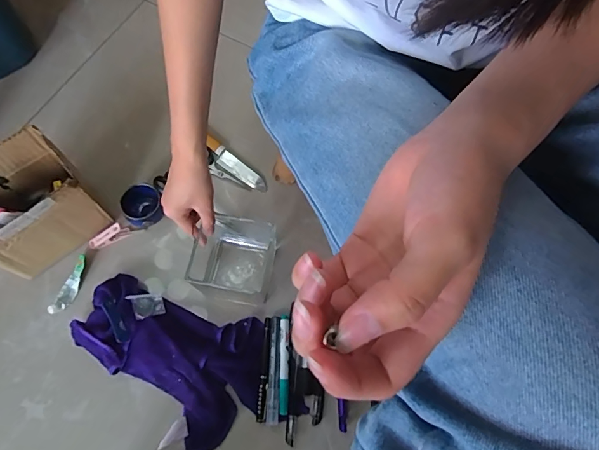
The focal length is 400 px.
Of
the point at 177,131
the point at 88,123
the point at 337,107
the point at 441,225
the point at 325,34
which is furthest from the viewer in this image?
the point at 88,123

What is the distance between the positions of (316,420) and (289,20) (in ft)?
1.552

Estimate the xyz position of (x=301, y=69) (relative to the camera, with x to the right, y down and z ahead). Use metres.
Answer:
(0.001, -0.130, 0.338)

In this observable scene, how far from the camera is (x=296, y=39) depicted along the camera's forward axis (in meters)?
0.333

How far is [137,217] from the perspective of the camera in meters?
0.600

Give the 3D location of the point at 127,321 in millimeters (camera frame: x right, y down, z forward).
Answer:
(-234, 131, 549)

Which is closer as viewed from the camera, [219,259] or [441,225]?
[441,225]

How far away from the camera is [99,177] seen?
2.163 ft

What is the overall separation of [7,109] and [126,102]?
20.5cm

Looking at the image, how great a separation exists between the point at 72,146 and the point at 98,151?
4.6cm

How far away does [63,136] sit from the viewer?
69.0 cm

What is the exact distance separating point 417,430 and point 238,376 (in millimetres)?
382

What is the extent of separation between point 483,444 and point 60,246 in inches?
23.92

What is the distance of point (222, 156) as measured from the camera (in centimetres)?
67.7

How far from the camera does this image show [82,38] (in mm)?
759

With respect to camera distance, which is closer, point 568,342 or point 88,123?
point 568,342

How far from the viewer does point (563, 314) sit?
15.7 cm

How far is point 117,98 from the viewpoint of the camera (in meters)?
0.716

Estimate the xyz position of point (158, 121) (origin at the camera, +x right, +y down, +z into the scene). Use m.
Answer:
(-0.243, -0.178, 0.696)

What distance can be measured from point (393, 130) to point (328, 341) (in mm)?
149

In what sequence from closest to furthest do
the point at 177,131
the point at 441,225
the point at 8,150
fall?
the point at 441,225
the point at 177,131
the point at 8,150

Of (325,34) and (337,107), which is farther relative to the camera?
(325,34)

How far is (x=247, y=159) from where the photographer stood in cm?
68.1
